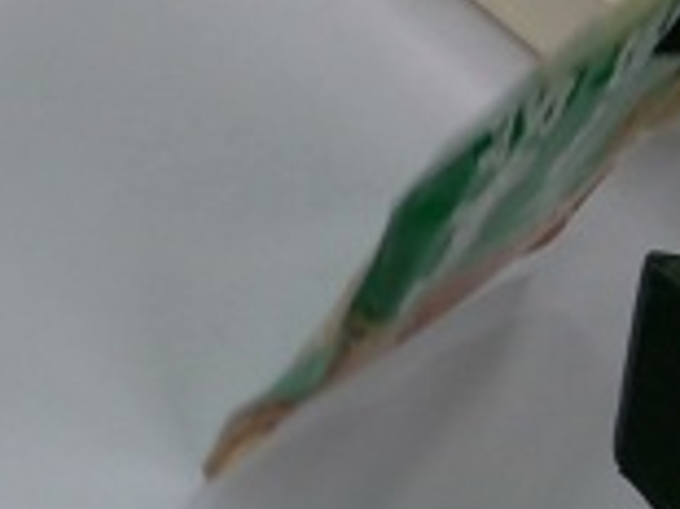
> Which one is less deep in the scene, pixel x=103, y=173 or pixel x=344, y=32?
Pixel x=103, y=173.
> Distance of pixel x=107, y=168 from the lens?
32.4 cm.
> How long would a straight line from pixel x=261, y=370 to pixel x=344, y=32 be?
15.3 cm.
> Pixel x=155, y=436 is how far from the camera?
29.2 cm.
